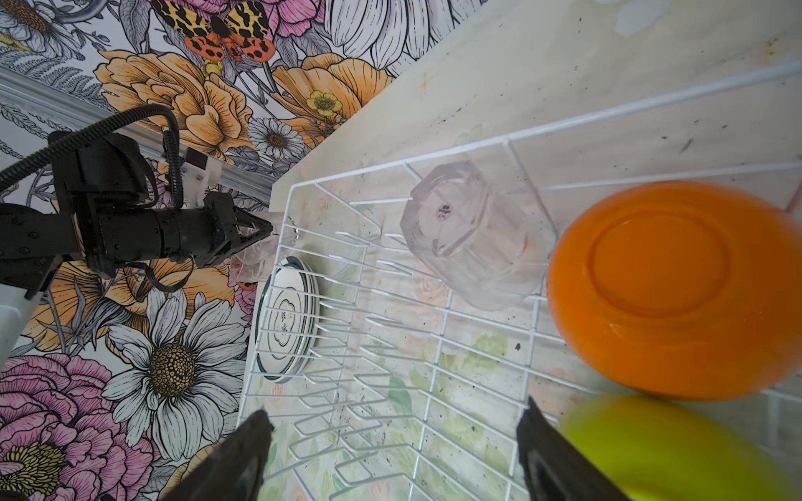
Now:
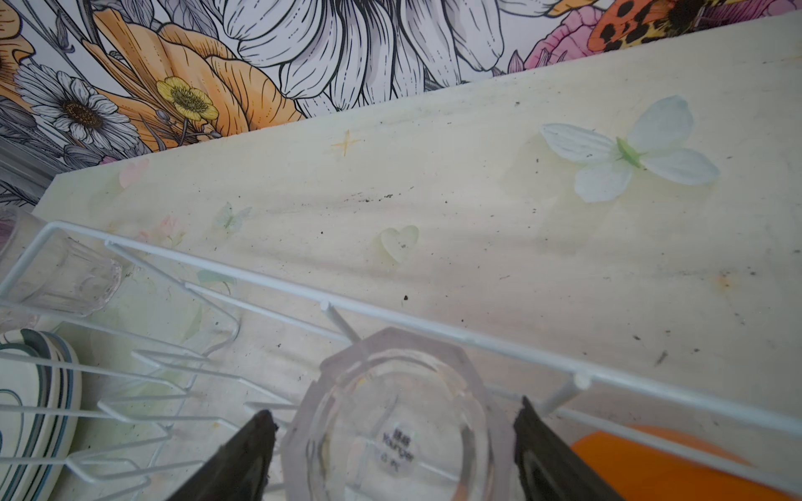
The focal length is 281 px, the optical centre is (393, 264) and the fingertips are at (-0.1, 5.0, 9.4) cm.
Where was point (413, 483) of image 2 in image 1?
[453, 219]
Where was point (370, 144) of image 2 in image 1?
[441, 76]
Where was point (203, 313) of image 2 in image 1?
[361, 230]
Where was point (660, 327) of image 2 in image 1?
[689, 120]
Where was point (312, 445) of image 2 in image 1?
[413, 223]
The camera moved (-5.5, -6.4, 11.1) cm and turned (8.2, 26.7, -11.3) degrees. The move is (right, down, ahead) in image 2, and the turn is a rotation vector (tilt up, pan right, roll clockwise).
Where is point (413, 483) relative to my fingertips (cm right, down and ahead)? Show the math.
Same point in image 1: (453, 219)
Lens distortion: small, but non-square pixels can throw off triangulation
Depth ~ 8.9 cm
Right of the camera ~ 0.6 cm
Down from the camera ~ 6.5 cm
Offset = (right, down, depth) - fingertips = (0.6, 6.5, 8.9) - (-0.1, 5.0, 9.4) = (0.7, 1.5, -0.5) cm
Would the fingertips close on that exact spot? maybe
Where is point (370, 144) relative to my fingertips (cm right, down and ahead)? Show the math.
Same point in image 1: (441, 76)
Lens distortion: small, but non-square pixels can throw off triangulation
Depth ~ 29.6 cm
Right of the camera ~ -2.4 cm
Down from the camera ~ -11.9 cm
Offset = (right, down, depth) - fingertips = (-2.4, -11.9, 29.6) - (-0.1, 5.0, 9.4) = (-2.3, -16.9, 20.2) cm
Would the fingertips close on that exact spot? no
